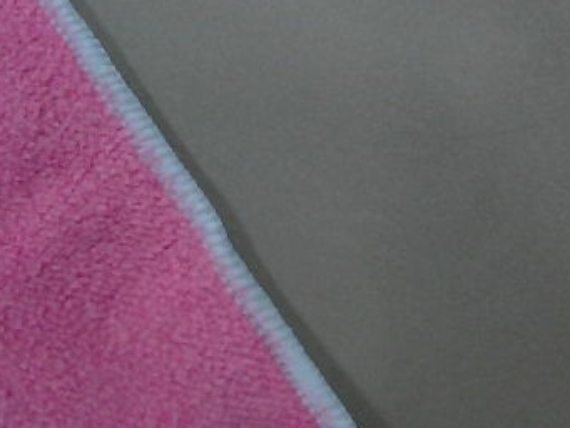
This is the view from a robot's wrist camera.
**Question:** What's the 3D distance point (5, 221) to point (442, 2)? A rough figure will do.
**Answer:** approximately 11 cm

**Question:** What distance is point (323, 82) from the camera at? A rough figure will do.
**Answer:** approximately 17 cm

**Question:** Now find how far point (460, 254) is from point (323, 82). A rough figure will do.
**Answer:** approximately 5 cm

**Question:** quick q: point (5, 221) under 40 cm from the cam? Return a boolean.
**Answer:** true

**Question:** In this picture, how far from the camera is point (194, 79)? A rough figure will do.
**Answer:** approximately 18 cm

**Question:** What is the direct line distance between point (67, 204) and point (54, 121)? A rough figure will do.
**Answer:** approximately 2 cm

**Question:** Give me the range from the camera to point (460, 254). A rough figure will do.
**Answer:** approximately 16 cm

